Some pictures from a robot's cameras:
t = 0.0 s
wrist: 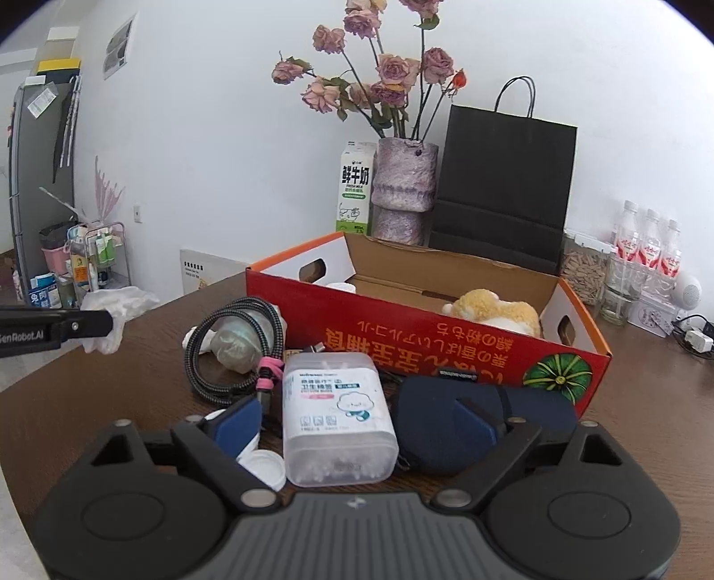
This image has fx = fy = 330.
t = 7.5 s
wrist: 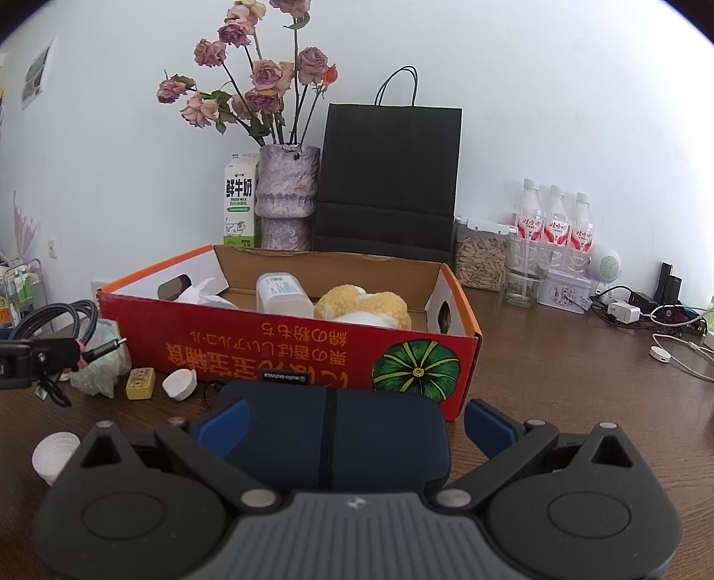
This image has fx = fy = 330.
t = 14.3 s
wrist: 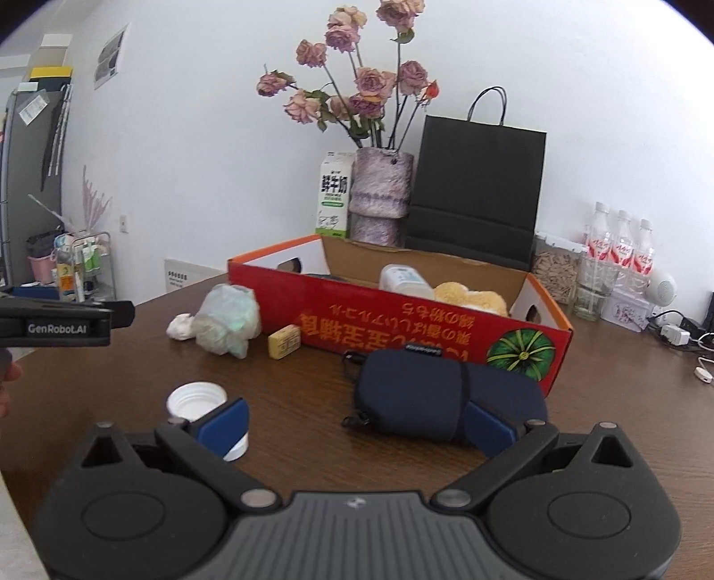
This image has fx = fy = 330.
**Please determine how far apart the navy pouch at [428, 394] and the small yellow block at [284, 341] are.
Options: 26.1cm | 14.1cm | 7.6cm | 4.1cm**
14.1cm

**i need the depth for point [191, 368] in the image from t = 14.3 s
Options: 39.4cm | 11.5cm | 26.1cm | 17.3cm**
26.1cm

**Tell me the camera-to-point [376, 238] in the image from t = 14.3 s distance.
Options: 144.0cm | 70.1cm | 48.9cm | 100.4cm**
70.1cm

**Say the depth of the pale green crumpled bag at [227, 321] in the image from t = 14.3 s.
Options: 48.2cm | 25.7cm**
25.7cm

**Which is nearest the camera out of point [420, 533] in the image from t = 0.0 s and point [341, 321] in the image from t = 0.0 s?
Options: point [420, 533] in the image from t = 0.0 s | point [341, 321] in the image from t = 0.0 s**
point [420, 533] in the image from t = 0.0 s

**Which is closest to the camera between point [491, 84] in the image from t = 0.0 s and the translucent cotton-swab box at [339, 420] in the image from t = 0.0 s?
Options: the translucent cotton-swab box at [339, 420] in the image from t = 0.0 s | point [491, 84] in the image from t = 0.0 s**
the translucent cotton-swab box at [339, 420] in the image from t = 0.0 s

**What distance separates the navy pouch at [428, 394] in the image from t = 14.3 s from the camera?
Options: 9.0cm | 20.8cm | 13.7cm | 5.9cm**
20.8cm

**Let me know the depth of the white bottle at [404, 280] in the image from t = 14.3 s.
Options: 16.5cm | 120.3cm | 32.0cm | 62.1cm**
32.0cm

